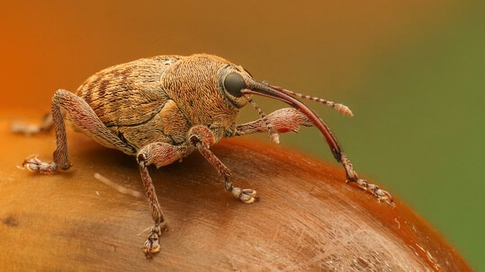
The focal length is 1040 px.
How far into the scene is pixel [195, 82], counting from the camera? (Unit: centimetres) Somewhere near 3.6 centimetres.
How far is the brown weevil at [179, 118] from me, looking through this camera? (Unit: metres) 0.037 metres or so.
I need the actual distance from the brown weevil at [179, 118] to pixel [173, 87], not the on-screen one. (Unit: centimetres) My estimate is 0.1 centimetres.
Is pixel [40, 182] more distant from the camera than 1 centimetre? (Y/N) Y.
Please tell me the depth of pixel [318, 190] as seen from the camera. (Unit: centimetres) It's about 3.3 centimetres away.
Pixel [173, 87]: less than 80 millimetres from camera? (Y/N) Y.
